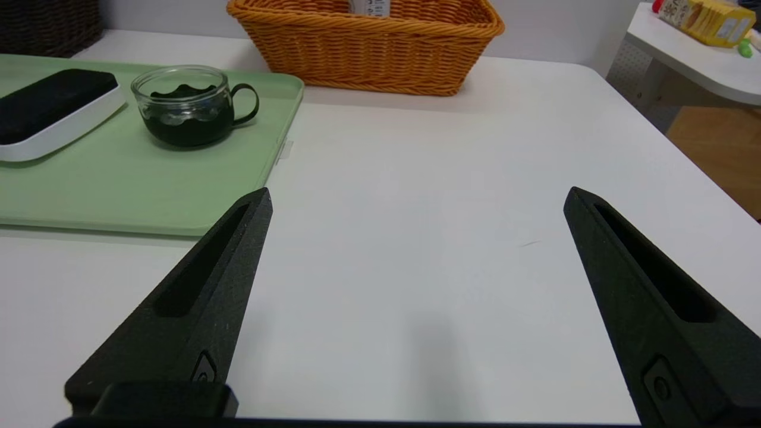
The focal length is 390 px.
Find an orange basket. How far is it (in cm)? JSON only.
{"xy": [408, 52], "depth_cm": 41.7}
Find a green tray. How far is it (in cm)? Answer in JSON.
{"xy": [117, 183], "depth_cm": 30.0}
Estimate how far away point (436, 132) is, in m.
0.402
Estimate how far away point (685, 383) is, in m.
0.068
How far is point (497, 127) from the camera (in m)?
0.418
